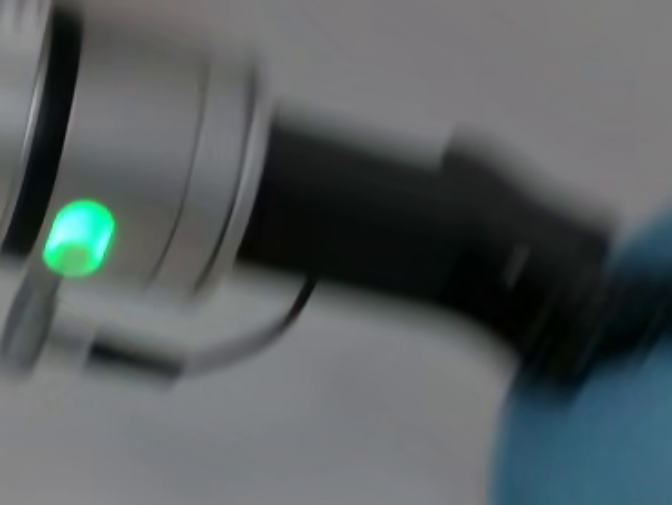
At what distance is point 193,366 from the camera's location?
1.788 ft

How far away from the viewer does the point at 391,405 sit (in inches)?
19.64

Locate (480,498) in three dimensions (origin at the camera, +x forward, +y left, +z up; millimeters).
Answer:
(446, -58, -99)

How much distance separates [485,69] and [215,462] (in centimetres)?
22.4

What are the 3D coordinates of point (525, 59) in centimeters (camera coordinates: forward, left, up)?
(50.8, -8.6, 8.8)

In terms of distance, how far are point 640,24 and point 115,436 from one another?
0.963ft

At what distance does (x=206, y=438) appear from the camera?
502 millimetres

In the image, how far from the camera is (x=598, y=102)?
49.2cm

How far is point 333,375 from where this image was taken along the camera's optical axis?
52.3 centimetres

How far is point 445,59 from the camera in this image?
54.7 centimetres

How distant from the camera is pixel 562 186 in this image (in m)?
0.54

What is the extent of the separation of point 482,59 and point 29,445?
0.28 metres

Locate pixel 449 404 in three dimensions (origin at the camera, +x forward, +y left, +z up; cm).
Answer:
(49.5, -5.1, -6.8)

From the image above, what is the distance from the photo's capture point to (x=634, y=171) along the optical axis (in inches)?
19.66

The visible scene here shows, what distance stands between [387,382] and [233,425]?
7.5cm

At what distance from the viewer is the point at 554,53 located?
49.5cm

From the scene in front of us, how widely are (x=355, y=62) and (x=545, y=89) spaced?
127mm

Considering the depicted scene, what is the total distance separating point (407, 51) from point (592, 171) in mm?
114
